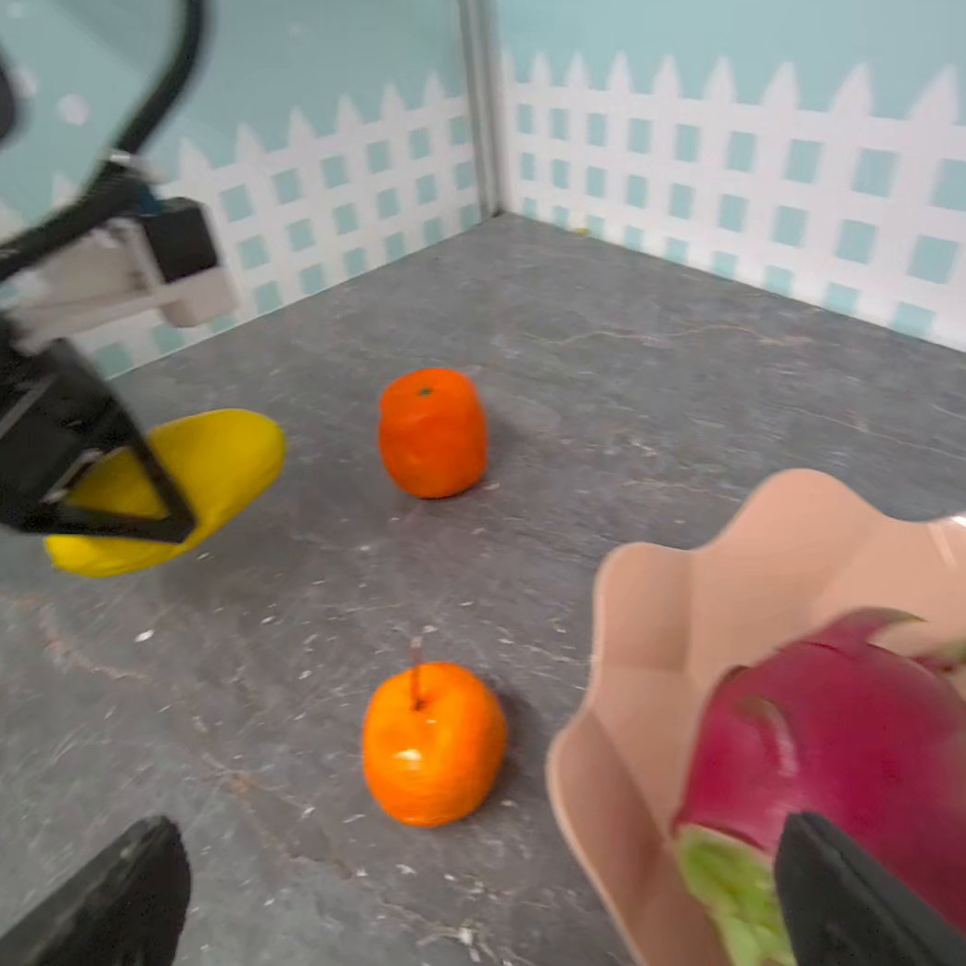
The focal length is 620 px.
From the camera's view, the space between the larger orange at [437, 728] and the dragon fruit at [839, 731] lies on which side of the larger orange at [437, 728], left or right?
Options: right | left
right
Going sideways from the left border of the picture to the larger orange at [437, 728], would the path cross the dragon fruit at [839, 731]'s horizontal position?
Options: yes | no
no
